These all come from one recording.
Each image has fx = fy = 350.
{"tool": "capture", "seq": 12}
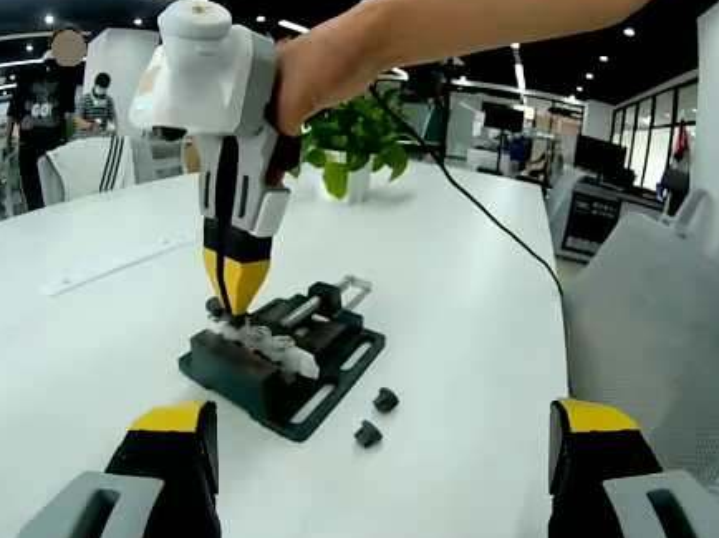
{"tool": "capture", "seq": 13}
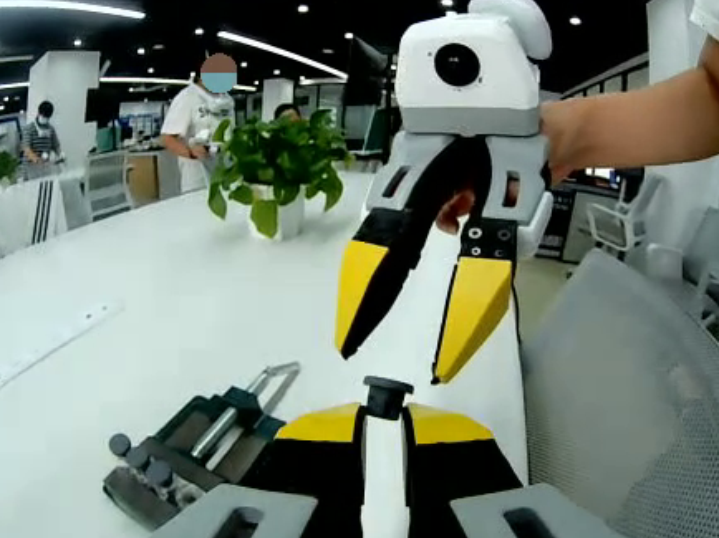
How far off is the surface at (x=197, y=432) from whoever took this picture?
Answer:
~10.0 inches
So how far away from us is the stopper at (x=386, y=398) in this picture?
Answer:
~4.7 inches
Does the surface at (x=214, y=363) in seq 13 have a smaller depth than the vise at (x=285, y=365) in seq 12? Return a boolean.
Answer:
false
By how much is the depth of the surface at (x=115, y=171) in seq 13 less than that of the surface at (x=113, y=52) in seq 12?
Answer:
49.9 inches
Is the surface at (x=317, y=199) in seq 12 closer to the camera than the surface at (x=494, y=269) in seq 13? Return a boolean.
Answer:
false
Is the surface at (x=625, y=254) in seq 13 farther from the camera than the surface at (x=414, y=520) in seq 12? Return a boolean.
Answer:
true
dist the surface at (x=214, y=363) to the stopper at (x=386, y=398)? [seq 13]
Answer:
~12.9 inches
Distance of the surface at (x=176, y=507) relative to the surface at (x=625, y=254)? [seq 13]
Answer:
~99.5 inches
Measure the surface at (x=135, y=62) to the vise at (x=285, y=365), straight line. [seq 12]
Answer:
~246.9 inches
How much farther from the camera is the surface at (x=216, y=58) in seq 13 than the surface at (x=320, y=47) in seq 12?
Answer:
49.1 inches
